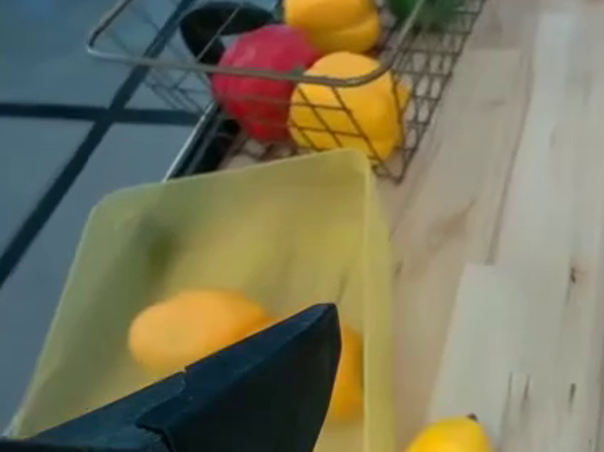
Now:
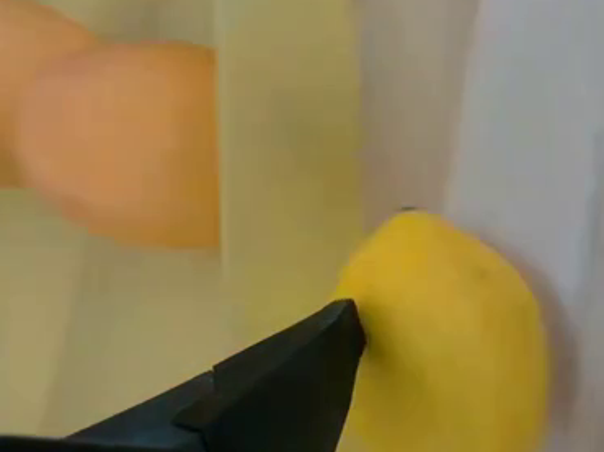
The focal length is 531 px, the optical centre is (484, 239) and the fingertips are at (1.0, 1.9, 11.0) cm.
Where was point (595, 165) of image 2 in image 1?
[505, 388]
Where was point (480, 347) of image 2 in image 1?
out of view
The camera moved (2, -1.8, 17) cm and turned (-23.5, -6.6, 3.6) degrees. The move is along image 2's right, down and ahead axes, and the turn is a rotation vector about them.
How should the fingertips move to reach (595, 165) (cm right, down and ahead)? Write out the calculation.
In image 1: (505, 388)
Lens distortion: small
Corrected for the turn = (505, 388) rotated by (23.5, 6.6, -3.6) degrees = (569, 163)
Disparity in x = 569 - 595 = -26 px
Pixels from centre = 569 - 484 = 85 px
Depth = (focal length * move right - pixels from centre * move ahead) / disparity = (531 * 2 - 85 * 17) / (-26) = (1062 - 1445) / (-26) = -383 / (-26) = 14.7 cm
Right of the camera = (x - centre x) * depth / focal length = (595 - 484) * 14.7 / 531 = 3.1 cm
Down from the camera = (y - centre y) * depth / focal length = (165 - 239) * 14.7 / 531 = -2.0 cm
From the fingertips = (right, down, depth) - fingertips = (3.1, -2.0, 14.7) - (1.0, 1.9, 11.0) = (2.1, -3.9, 3.7) cm
If I closed now, would that point be between the fingertips? no
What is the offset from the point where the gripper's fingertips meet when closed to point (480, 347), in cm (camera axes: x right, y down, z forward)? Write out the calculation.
In image 1: out of view, so can't triangulate
Estimated depth ~ 10.9 cm
Right of the camera = (x - centre x) * depth / focal length = (480 - 484) * 10.9 / 531 = -0.1 cm
Down from the camera = (y - centre y) * depth / focal length = (347 - 239) * 10.9 / 531 = 2.2 cm
From the fingertips = (right, down, depth) - fingertips = (-0.1, 2.2, 10.9) - (1.0, 1.9, 11.0) = (-1.1, 0.3, -0.1) cm
If I closed now, would that point be between the fingertips? yes
